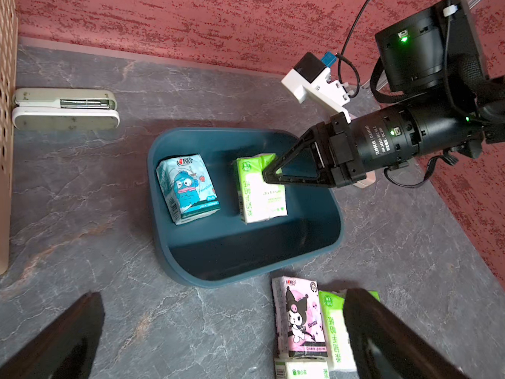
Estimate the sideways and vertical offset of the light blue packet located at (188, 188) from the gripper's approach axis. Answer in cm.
4.1 left, 7.2 down
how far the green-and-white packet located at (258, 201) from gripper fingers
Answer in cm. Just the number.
21.8
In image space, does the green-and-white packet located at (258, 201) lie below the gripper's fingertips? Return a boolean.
False
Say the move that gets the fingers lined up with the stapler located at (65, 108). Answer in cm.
17.9 left, 0.5 up
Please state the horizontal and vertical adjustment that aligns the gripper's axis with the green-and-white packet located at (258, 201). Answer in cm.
4.1 right, 9.5 down
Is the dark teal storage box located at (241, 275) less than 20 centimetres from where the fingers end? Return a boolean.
True
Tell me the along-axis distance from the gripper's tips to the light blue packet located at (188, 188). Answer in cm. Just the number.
18.5
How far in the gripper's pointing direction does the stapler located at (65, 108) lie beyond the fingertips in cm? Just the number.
21.9
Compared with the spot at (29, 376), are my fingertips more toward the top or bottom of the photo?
Top
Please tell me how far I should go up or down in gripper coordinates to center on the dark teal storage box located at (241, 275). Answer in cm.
10.7 down
